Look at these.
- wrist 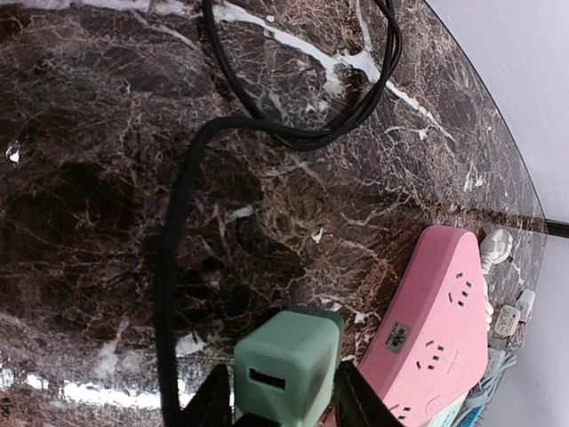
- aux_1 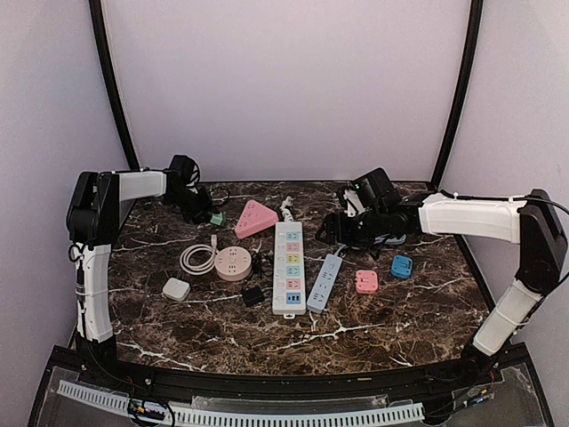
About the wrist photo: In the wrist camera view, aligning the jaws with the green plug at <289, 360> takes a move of 0.001 m to the right and 0.013 m up.
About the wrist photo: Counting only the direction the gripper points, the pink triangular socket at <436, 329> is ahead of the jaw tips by 0.045 m.
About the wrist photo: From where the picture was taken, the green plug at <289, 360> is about 0.084 m away.
